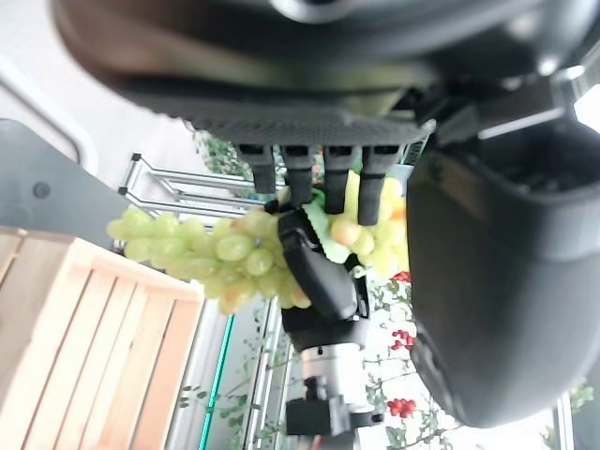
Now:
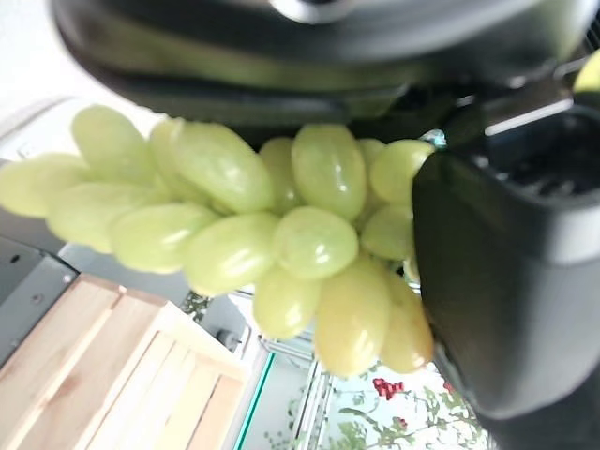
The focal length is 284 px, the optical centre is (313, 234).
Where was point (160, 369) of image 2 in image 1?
[109, 304]
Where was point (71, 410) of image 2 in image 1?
[2, 349]
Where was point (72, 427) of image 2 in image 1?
[7, 363]
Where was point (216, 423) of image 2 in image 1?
[178, 339]
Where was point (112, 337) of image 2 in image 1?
[23, 279]
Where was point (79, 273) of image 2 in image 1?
out of view
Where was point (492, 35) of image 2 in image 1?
on the gripper
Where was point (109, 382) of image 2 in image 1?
[33, 320]
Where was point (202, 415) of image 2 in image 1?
[165, 336]
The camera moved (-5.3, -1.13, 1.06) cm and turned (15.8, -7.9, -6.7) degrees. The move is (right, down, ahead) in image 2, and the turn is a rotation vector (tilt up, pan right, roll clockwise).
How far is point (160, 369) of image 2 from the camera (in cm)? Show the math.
Match in image 1: (109, 304)
Lens distortion: small
Corrected for the turn = (109, 304) rotated by (-15.8, 7.9, 6.7) degrees = (136, 361)
Parallax in x = 136 - 160 = -24 px
Pixels from centre = 136 - 313 = -177 px
Depth = (focal length * move right - pixels from centre * move ahead) / parallax = (284 * (-5.3) - (-177) * 1.06) / (-24) = (-1505.2 - (-187.62)) / (-24) = -1317.58 / (-24) = 54.9 cm
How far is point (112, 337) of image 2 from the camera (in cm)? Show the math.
Match in image 1: (23, 279)
Lens distortion: small
Corrected for the turn = (23, 279) rotated by (-15.8, 7.9, 6.7) degrees = (71, 323)
Parallax in x = 71 - 112 = -41 px
Pixels from centre = 71 - 313 = -242 px
Depth = (focal length * move right - pixels from centre * move ahead) / parallax = (284 * (-5.3) - (-242) * 1.06) / (-41) = (-1505.2 - (-256.52)) / (-41) = -1248.68 / (-41) = 30.5 cm
